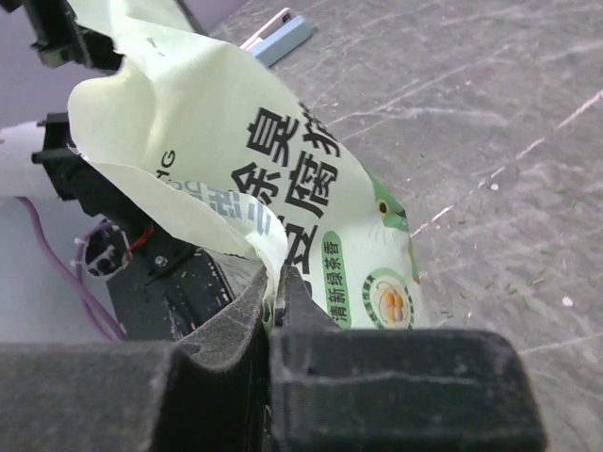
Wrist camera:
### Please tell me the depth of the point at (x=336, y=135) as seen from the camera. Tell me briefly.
Maybe 18.0 inches.

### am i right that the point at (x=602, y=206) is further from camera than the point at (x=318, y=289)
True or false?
true

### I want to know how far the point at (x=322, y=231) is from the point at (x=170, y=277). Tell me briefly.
roughly 12.1 inches

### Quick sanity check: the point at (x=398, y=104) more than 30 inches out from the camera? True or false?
false

